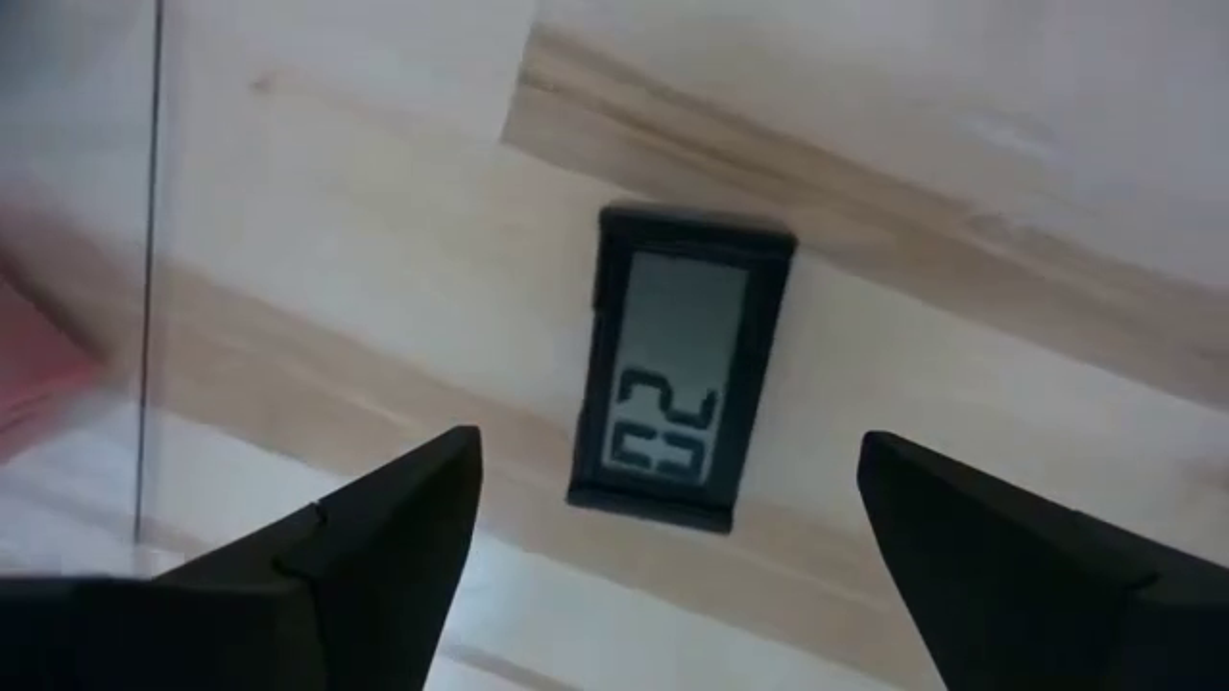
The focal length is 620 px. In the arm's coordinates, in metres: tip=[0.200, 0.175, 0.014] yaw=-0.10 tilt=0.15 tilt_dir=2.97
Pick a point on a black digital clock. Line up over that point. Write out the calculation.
Black digital clock: pixel (676, 365)
Where the gripper would land: (679, 408)
Error right in the image ≈ -0.001 m
Error up in the image ≈ 0.009 m
Image right, in the arm's axes = (cos(yaw), sin(yaw)) = (cos(-0.10), sin(-0.10)) = (0.995, -0.100)
Image up, in the arm's axes = (-sin(yaw), cos(yaw)) = (0.100, 0.995)
Move = error right * image right + error up * image up = -0.001 * (0.995, -0.100) + 0.009 * (0.100, 0.995) = (0.000, 0.009) m
Target = tip + move = (0.200, 0.175) + (0.000, 0.009) = (0.200, 0.184) m
Length of the move = sqrt(0.000^2 + 0.009^2) = 0.009 m
Already lined up (within 0.02 m)? 0.009 < 0.02, so yes
